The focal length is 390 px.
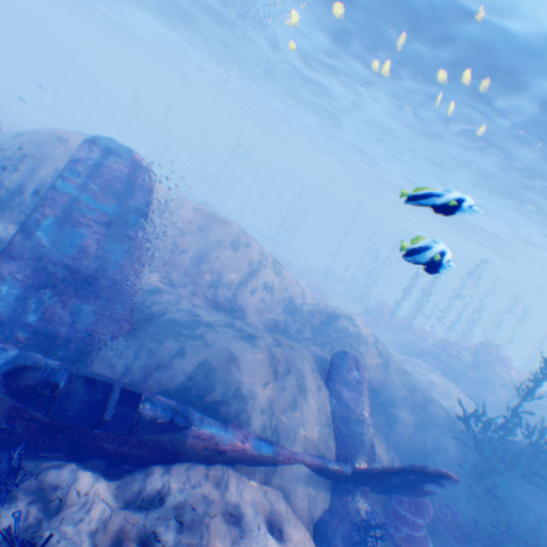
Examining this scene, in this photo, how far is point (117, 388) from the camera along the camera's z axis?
580 centimetres

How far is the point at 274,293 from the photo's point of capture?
39.2ft

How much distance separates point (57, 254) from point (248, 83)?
34.0 m

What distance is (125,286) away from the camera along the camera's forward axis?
8301 millimetres

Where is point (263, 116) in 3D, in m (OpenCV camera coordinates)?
(-1.22, -19.39, 49.19)

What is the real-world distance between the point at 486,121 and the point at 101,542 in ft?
70.0

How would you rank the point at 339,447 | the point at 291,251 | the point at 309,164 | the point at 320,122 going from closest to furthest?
the point at 339,447, the point at 320,122, the point at 291,251, the point at 309,164

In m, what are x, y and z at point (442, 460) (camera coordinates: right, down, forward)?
(4.24, 4.66, 9.63)

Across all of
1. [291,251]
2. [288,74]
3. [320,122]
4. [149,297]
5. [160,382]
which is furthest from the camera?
[291,251]

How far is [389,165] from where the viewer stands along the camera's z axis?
123 ft

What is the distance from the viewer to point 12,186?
35.9 feet

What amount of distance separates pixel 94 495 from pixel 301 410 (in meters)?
3.57

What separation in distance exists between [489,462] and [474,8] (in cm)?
1326

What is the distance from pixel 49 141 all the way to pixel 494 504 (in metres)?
15.3

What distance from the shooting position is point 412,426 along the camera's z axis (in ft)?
32.6

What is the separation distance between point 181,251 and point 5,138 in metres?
6.56

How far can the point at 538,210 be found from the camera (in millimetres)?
26349

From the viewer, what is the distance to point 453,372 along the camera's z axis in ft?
64.7

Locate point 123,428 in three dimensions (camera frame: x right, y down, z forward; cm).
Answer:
(-241, 250, 639)

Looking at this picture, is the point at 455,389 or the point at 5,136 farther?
the point at 455,389

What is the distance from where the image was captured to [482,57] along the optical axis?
1426 cm

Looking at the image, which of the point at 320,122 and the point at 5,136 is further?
the point at 320,122

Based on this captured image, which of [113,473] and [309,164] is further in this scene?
[309,164]
